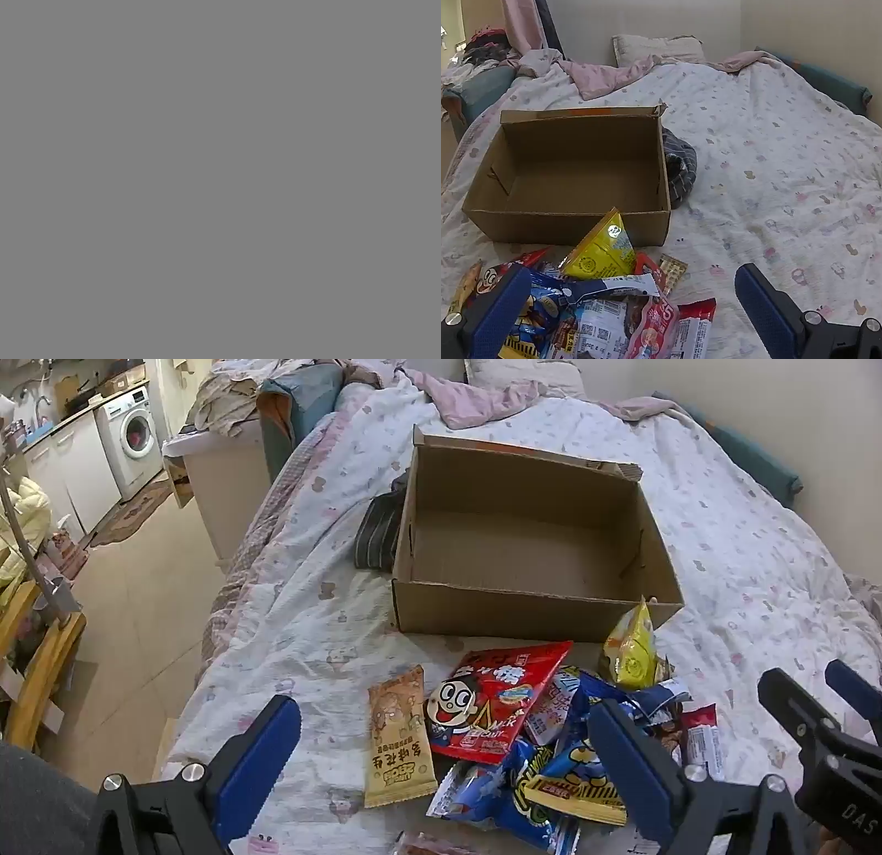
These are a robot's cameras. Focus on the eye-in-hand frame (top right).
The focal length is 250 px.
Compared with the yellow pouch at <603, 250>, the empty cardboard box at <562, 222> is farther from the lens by 3.8 cm.
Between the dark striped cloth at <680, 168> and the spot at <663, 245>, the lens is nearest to the spot at <663, 245>.
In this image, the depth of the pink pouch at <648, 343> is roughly 20.1 cm.
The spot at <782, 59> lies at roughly 118.2 cm from the camera.
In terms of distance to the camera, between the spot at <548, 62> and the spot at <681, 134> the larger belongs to the spot at <548, 62>.
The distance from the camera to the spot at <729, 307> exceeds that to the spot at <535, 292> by 8.4 cm.
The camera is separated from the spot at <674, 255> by 33.1 cm.
